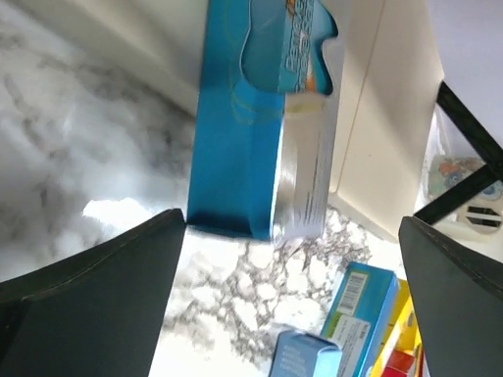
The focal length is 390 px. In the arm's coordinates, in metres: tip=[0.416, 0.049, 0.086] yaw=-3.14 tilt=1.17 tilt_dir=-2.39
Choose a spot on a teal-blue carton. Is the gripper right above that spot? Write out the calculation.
Teal-blue carton: pixel (356, 324)
Where the gripper would land: (291, 225)
Error right in the image ≈ 0.178 m
Error up in the image ≈ -0.154 m
Image right, in the arm's axes = (cos(yaw), sin(yaw)) = (cos(-3.14), sin(-3.14)) = (-1.000, -0.002)
Image up, in the arm's axes = (-sin(yaw), cos(yaw)) = (0.002, -1.000)
Move = error right × image right + error up × image up = 0.178 × (-1.000, -0.002) + (-0.154) × (0.002, -1.000) = (-0.178, 0.154) m
New position = tip + move = (0.416, 0.049) + (-0.178, 0.154) = (0.238, 0.203) m
Distance to move = √((-0.178)² + 0.154²) = 0.235 m
Lined up (within 0.02 m)? 0.235 ≥ 0.02, so no
